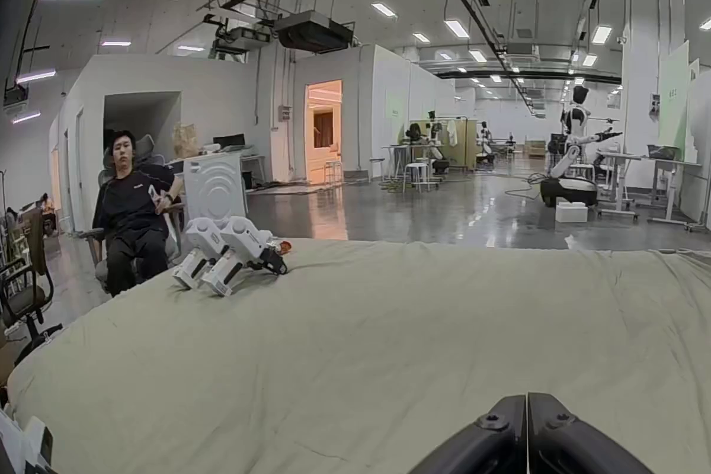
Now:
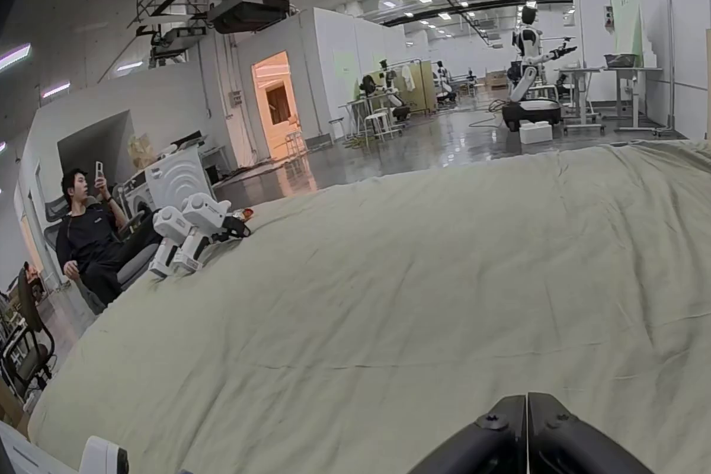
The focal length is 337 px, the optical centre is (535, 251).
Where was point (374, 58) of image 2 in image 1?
[424, 107]
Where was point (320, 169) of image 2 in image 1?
[352, 204]
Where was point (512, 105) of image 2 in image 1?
[551, 180]
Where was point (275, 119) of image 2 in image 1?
[317, 143]
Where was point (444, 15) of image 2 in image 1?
[495, 77]
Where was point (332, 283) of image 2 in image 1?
[384, 367]
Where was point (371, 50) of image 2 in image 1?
[421, 98]
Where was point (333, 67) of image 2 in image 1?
[383, 106]
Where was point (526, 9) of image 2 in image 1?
[577, 87]
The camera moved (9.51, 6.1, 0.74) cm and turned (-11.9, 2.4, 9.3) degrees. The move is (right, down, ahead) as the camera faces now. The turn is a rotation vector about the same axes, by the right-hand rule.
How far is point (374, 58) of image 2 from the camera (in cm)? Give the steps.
Match in image 1: (424, 107)
Lens distortion: too large to triangulate
Depth ≈ 580.2 cm
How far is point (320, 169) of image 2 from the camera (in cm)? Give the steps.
Match in image 1: (352, 204)
Lens distortion: too large to triangulate
Depth ≈ 399.2 cm
